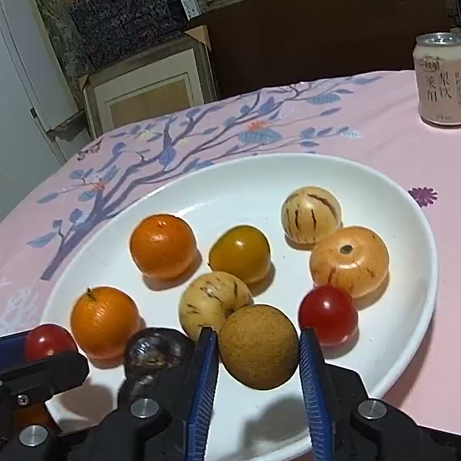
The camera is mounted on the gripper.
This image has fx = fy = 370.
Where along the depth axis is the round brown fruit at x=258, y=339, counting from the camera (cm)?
11.2
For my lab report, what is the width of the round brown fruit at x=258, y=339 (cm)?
2.5
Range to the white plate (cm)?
16.1
